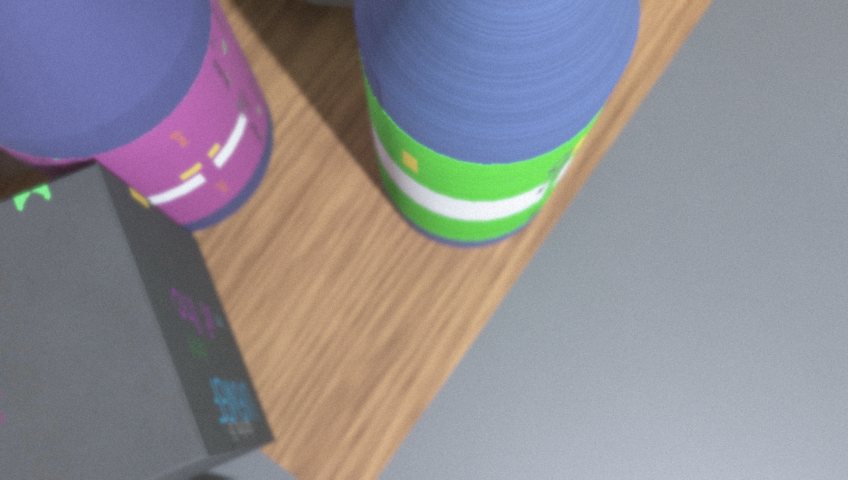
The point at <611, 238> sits 308 millimetres from the camera.
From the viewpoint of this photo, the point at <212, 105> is 234 millimetres away.
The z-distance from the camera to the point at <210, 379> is 235 millimetres.
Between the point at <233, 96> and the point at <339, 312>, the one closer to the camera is the point at <233, 96>.
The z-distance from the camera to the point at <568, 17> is 161 millimetres.
